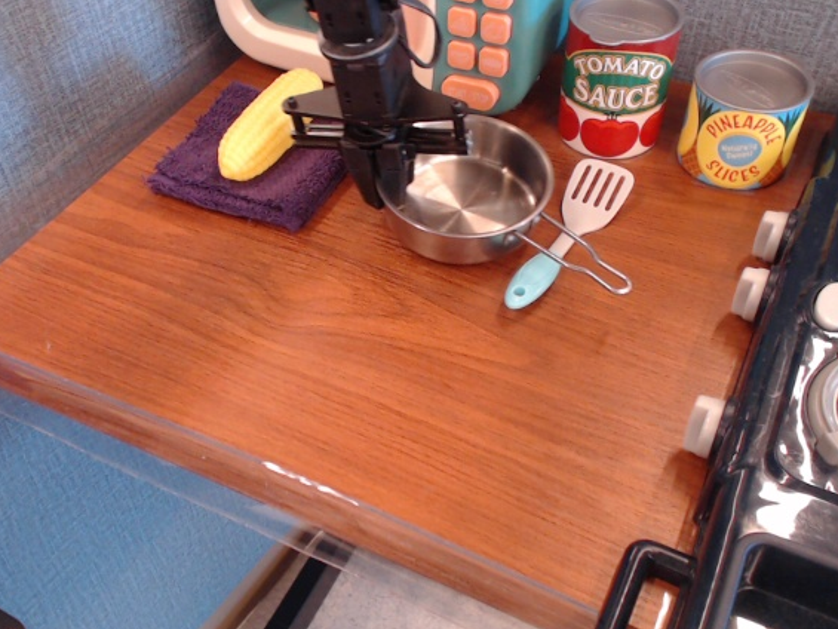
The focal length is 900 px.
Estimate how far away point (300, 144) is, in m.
0.51
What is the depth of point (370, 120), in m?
0.47
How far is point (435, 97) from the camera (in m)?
0.48
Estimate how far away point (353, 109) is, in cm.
47.2
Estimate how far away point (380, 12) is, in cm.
43.4
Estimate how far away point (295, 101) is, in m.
0.49
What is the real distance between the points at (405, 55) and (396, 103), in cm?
3.0
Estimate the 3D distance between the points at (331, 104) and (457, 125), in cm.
7.0
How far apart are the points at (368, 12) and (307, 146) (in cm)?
10.6
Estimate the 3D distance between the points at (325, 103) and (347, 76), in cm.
3.7
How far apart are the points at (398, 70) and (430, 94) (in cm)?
2.2
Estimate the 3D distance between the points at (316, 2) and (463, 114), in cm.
9.5
